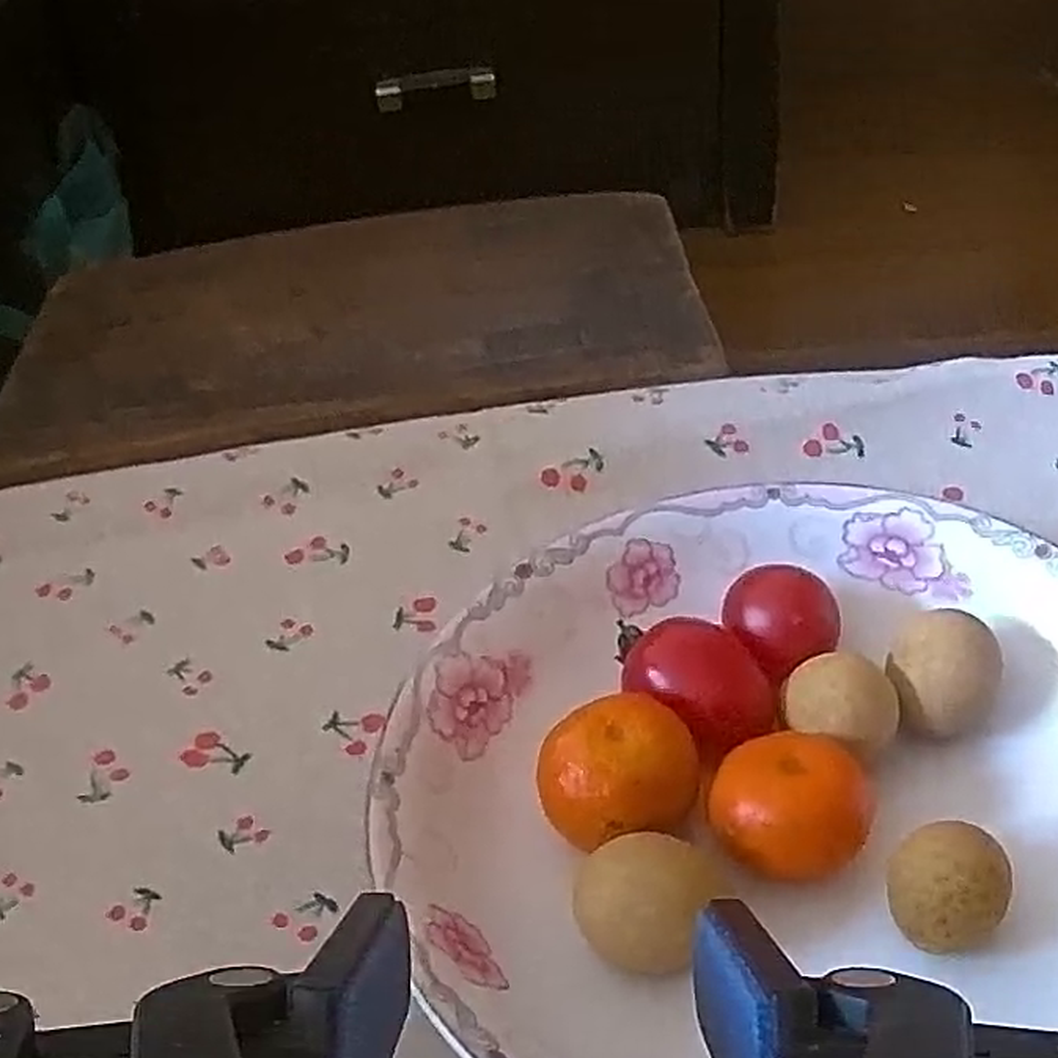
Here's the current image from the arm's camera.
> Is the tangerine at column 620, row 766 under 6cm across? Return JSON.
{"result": true}
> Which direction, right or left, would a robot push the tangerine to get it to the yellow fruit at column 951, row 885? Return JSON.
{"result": "right"}
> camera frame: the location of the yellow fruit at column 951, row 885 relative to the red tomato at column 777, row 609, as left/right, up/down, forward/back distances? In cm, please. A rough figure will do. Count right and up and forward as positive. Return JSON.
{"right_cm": 3, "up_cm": -6, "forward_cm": -5}
